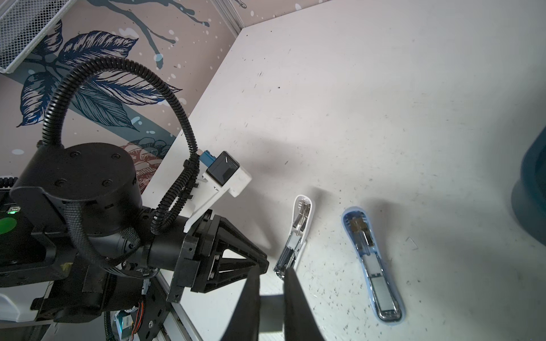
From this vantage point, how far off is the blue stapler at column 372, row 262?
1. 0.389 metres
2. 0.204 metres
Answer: 2.
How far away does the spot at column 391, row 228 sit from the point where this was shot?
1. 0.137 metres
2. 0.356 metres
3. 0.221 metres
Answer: 3.
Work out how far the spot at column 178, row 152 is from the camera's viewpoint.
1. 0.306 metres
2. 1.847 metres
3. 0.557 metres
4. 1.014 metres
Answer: 3.
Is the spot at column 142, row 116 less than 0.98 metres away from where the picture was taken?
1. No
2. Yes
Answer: 2.
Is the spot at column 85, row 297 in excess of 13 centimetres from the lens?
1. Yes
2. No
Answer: 1.
